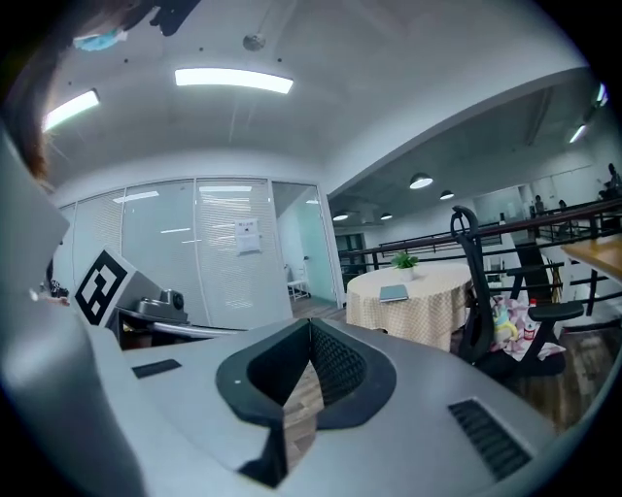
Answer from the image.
(1) Where in the image do you see a notebook, and how far from the camera (in feet)? If it isn't there, say "N/A".
Solution: column 395, row 292, 2.4 feet
(2) Please give distance of pixel column 230, row 195 from pixel column 228, row 202. In feet, please. Use a full sentence.
Solution: In the real scene, pixel column 230, row 195 and pixel column 228, row 202 are separated by 0.4 feet, point to point.
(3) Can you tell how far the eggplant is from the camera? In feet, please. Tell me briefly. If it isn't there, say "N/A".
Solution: N/A
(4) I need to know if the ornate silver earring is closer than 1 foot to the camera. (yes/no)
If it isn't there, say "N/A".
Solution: N/A
